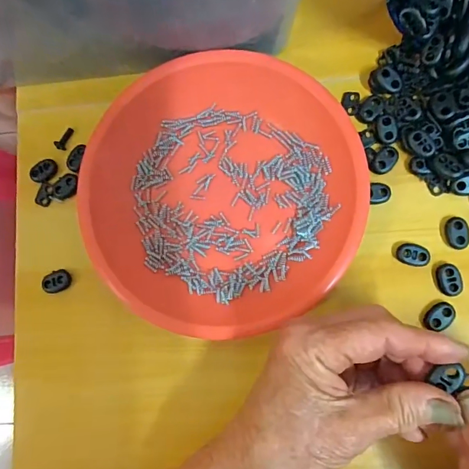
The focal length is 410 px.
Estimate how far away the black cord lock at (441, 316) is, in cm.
27.6
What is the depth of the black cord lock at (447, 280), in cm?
27.8
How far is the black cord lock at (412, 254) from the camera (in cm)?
28.3
